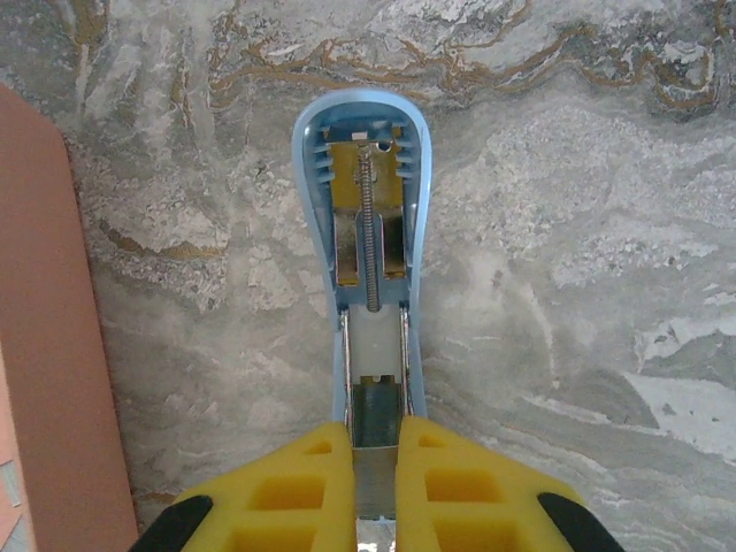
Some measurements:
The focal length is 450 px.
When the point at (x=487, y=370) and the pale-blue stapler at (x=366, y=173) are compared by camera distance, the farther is the point at (x=487, y=370).
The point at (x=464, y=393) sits 5.1 inches from the camera.
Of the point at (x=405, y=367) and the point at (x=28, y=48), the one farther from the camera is the point at (x=28, y=48).
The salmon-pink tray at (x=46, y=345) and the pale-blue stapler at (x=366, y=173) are 3.3 inches apart.
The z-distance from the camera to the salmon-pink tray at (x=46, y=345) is 4.1 inches.
